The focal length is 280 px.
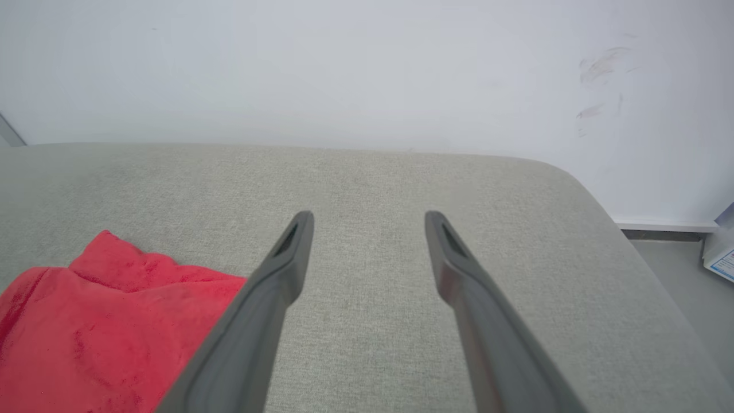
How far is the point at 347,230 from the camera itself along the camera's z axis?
0.319 m

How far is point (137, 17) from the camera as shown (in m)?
0.505

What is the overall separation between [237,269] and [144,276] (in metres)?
0.083

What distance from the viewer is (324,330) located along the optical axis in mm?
238

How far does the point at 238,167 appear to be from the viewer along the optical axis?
42.2 cm

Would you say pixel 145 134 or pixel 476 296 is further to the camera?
pixel 145 134

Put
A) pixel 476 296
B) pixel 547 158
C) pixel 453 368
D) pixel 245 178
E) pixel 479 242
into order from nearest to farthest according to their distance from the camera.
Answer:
pixel 476 296 → pixel 453 368 → pixel 479 242 → pixel 245 178 → pixel 547 158

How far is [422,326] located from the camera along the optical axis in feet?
0.796

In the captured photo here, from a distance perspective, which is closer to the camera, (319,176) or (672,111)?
(319,176)

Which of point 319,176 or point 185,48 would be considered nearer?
point 319,176

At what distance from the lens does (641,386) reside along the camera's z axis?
8.36 inches

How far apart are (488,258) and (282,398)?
0.758 ft

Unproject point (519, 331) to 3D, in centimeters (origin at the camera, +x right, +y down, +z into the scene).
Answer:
(3.5, 3.0, 6.4)

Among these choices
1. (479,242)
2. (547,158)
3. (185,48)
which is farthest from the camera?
(547,158)

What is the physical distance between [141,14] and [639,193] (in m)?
1.163

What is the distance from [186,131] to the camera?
65.7cm

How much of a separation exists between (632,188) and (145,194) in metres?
0.997

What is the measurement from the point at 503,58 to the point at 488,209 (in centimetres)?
33.0

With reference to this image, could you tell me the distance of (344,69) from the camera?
1.775 feet

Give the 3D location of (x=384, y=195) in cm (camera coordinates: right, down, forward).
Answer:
(2.4, -1.1, 37.2)

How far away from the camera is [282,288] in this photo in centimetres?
7.7

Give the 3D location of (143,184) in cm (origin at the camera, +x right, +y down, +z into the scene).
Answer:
(-31.3, -2.6, 38.5)

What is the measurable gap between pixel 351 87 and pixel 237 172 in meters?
0.290
